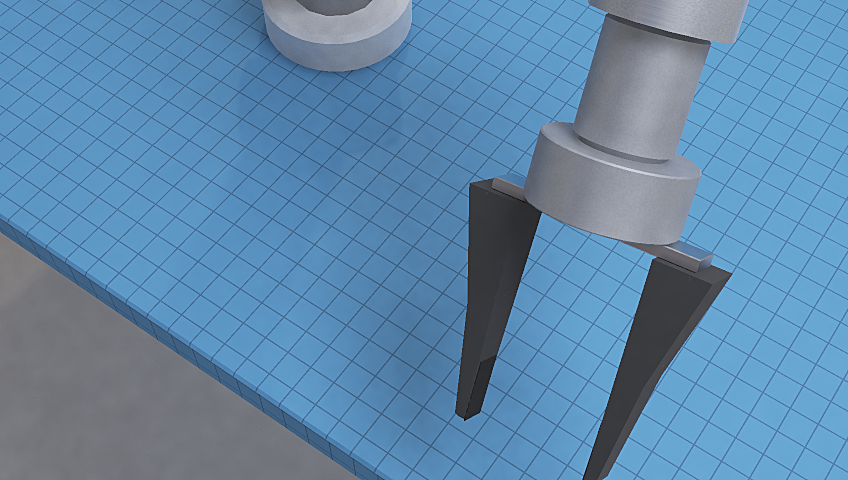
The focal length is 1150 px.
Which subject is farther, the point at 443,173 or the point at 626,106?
the point at 443,173

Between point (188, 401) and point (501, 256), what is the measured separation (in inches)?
49.16

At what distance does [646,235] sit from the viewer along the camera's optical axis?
0.459 meters

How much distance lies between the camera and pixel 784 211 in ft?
2.377

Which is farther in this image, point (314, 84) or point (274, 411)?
point (314, 84)

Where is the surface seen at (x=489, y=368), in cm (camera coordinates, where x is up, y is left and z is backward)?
(-6.0, -3.0, -53.4)

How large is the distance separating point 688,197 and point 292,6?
0.394 metres

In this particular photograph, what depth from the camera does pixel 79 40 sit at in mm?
809

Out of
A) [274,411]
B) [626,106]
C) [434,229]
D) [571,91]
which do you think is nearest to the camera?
[626,106]

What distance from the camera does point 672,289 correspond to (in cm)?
46.4

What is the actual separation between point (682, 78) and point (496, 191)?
0.320 feet

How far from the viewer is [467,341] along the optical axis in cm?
52.4

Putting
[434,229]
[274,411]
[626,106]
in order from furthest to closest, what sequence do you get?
[434,229] > [274,411] > [626,106]

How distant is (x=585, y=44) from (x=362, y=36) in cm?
15.8

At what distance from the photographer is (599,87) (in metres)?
0.460

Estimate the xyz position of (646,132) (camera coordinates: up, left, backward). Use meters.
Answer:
(0.043, -0.088, -0.456)

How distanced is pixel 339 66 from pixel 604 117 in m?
0.355

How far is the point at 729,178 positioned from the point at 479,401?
0.286 meters

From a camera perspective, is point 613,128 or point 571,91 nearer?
point 613,128

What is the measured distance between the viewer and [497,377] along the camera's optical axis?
66.2 centimetres

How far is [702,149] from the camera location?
2.467 feet

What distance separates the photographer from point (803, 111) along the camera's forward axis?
769 mm

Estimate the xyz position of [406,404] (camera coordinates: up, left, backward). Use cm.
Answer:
(-9.3, 1.0, -65.3)
